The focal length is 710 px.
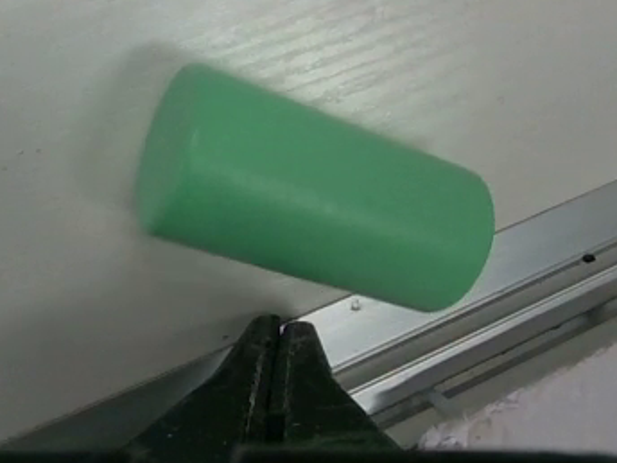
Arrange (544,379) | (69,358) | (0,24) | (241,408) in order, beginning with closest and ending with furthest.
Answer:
(241,408) < (0,24) < (69,358) < (544,379)

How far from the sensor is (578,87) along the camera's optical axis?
6.28 inches

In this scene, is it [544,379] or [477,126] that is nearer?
[477,126]

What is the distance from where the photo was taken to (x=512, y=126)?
0.514 feet

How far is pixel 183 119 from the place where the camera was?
115 millimetres

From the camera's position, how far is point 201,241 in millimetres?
120

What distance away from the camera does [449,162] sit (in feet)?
0.47

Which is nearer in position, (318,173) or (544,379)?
(318,173)

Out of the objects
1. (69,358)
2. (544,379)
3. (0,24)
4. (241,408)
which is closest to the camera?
(241,408)

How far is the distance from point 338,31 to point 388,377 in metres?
0.08

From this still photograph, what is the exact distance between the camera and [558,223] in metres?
0.17

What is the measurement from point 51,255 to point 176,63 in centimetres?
4.2

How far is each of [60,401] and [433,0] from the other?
109 mm

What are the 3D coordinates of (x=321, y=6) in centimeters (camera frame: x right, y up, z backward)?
(0.3, 4.2, -13.4)

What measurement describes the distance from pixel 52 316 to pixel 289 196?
0.176ft

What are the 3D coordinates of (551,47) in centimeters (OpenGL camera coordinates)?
(5.3, 4.0, -15.4)

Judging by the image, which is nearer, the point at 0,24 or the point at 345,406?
the point at 345,406

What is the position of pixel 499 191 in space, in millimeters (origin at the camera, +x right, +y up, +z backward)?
(44, 9, -161)

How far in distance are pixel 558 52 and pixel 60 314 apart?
0.388 ft

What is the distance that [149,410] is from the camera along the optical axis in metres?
0.15

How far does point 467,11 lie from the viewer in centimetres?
14.4

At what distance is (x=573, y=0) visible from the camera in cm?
15.2

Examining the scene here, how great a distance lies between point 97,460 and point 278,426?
0.06 metres
